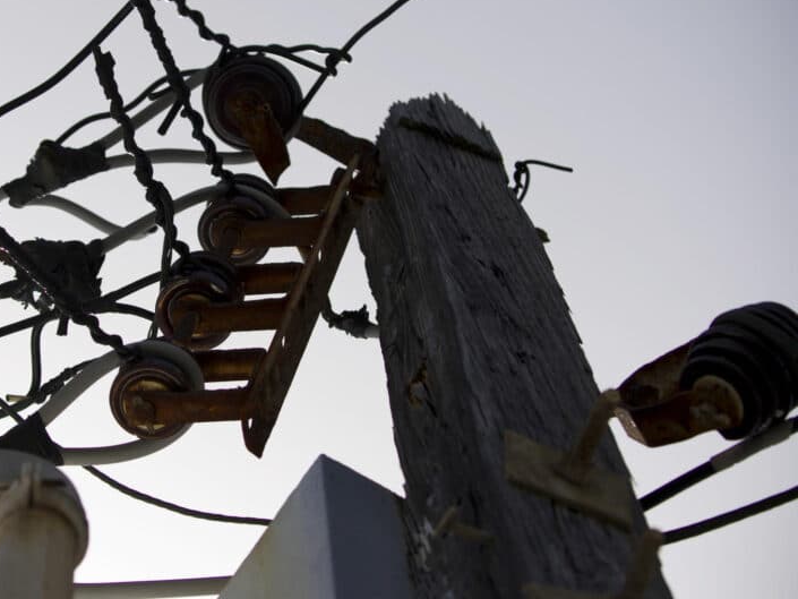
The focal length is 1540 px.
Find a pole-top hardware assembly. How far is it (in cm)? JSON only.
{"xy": [229, 309], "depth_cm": 261.6}
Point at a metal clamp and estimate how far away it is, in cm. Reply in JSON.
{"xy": [574, 469], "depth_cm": 187.7}
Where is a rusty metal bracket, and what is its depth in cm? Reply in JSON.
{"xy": [300, 313], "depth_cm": 246.9}
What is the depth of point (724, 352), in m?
1.990
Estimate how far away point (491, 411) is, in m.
1.963
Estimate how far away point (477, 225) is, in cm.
229.1
